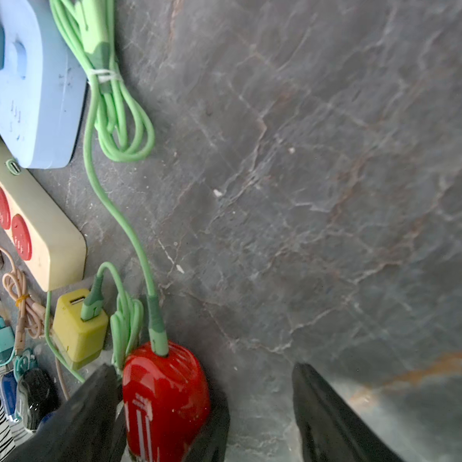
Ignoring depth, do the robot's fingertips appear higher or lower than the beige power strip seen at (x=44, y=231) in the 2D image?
Lower.

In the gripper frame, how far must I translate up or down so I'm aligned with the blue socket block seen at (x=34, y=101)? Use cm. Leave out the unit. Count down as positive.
-8.3

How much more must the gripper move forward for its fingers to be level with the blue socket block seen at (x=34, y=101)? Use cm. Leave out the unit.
10.6

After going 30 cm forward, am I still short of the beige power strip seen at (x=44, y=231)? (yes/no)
No.

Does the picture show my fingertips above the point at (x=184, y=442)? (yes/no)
Yes.

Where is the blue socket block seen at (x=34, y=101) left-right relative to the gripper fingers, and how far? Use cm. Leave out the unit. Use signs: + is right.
-10.2

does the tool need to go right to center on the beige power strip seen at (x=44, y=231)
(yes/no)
No.

